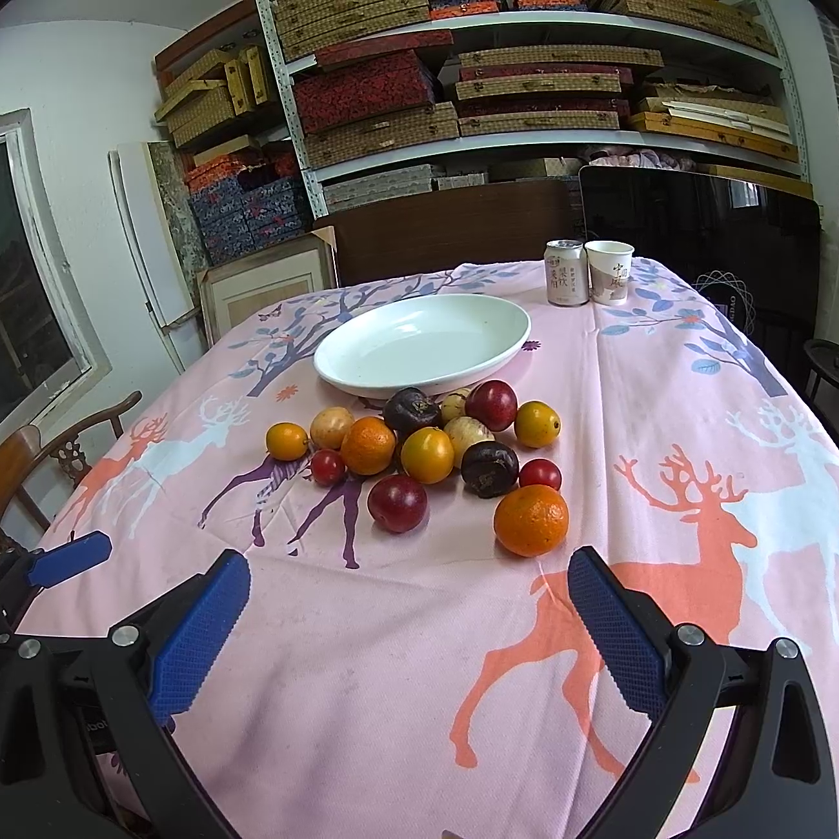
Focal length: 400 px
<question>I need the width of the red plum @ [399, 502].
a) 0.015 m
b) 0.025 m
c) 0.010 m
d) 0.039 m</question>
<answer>d) 0.039 m</answer>
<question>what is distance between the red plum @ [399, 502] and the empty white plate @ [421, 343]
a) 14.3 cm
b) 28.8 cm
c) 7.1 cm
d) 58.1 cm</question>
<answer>b) 28.8 cm</answer>
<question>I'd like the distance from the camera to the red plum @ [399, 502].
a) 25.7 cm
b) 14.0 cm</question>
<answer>a) 25.7 cm</answer>
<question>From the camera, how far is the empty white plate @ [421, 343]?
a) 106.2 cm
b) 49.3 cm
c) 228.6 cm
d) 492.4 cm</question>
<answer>b) 49.3 cm</answer>
